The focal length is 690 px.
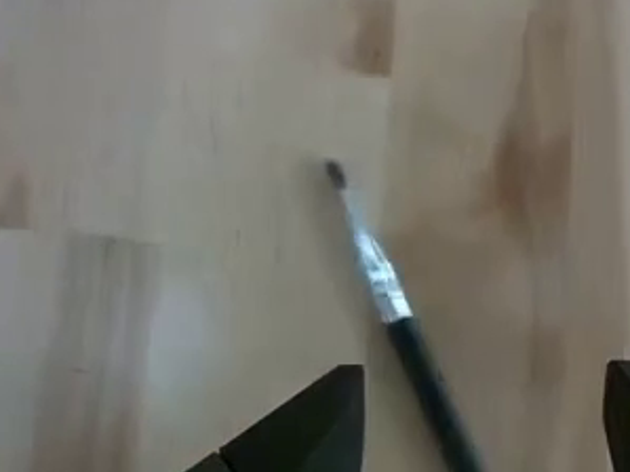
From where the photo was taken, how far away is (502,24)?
17.3 centimetres

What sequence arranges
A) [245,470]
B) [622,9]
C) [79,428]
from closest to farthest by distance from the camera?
[245,470], [79,428], [622,9]

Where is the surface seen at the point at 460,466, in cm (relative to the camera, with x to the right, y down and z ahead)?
(3.2, 5.1, 14.6)

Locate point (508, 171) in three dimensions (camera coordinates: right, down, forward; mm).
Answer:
(48, -16, 165)

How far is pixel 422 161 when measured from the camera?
16.5 cm

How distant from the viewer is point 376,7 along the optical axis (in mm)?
173

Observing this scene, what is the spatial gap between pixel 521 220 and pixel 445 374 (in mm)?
42

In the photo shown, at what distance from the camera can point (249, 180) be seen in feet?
0.534

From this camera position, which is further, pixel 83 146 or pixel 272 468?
pixel 83 146

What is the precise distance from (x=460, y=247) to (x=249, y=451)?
0.098 meters

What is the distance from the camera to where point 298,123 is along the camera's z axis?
0.544ft

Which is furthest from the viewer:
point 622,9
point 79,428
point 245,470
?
point 622,9

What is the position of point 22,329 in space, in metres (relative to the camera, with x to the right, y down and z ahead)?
(-0.060, 0.020, 0.155)

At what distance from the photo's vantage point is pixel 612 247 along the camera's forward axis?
0.163 meters

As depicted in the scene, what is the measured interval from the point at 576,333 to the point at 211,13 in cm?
11.6

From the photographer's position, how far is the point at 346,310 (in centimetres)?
15.7

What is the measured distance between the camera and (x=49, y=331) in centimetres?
15.5

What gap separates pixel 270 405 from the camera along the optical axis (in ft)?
0.501

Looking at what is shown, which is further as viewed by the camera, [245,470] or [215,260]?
[215,260]

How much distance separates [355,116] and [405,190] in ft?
0.070

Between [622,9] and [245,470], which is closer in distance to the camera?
[245,470]

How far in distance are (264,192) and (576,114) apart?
81 mm

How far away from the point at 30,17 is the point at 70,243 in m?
0.052
